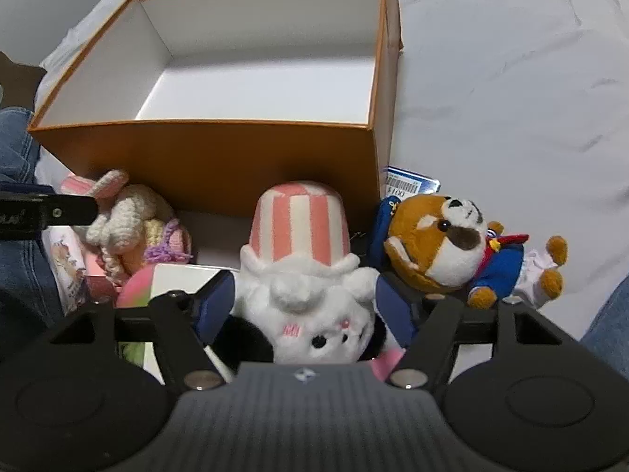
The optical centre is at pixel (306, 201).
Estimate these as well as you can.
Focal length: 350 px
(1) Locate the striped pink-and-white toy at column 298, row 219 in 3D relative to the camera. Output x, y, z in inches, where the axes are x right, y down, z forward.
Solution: (-0.2, 0.6, 7.5)
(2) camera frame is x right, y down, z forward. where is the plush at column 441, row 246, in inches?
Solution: (3.2, 1.3, 7.7)
